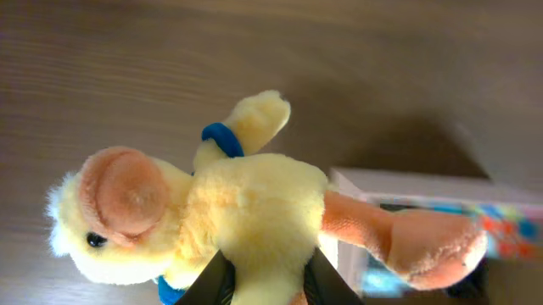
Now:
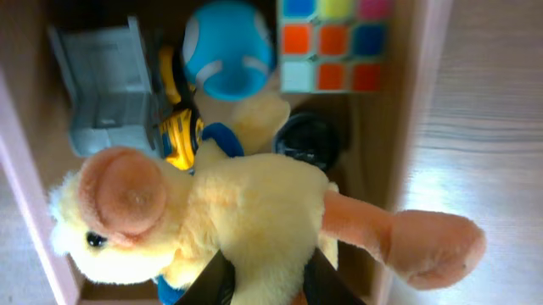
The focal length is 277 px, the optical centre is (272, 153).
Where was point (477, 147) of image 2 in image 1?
out of view
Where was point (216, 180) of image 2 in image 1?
moved
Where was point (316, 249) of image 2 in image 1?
on the gripper
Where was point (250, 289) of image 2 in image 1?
moved
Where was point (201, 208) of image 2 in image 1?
moved
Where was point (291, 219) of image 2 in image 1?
moved
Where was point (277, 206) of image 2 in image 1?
moved
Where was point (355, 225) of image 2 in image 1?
moved
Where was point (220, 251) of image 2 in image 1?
on the gripper
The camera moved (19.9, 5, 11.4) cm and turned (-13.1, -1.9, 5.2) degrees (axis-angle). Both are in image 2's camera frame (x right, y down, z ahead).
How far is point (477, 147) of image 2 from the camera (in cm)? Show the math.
In image 1: out of view, so can't triangulate
Depth ≈ 22.9 cm
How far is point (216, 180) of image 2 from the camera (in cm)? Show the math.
In image 1: it moved, so can't triangulate
Depth ≈ 9.1 cm
